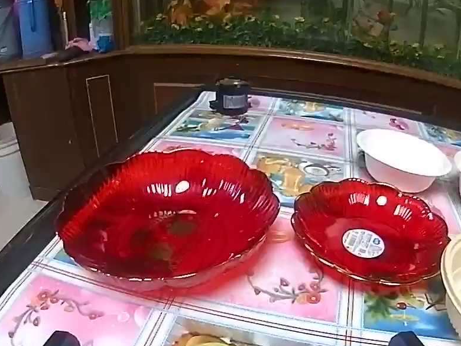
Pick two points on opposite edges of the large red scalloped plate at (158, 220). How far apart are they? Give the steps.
True span ≈ 19.9 cm
Edge pixels: (56, 225), (277, 213)
Span in the image = sqrt((277 - 56)^2 + (225 - 213)^2) = 221 px
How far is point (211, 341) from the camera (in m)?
0.26
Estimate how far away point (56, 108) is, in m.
1.39
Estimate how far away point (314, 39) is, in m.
1.25
